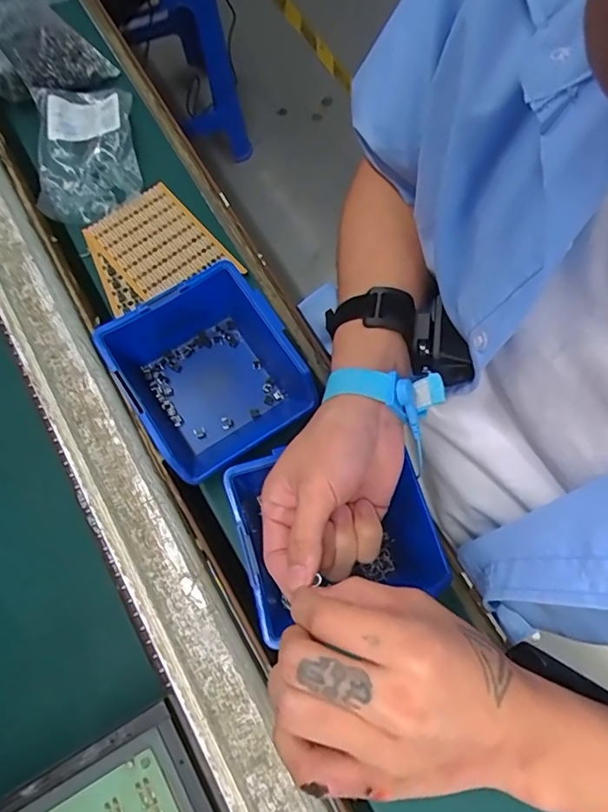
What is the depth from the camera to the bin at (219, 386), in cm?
41.4
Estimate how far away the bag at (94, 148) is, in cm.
51.1
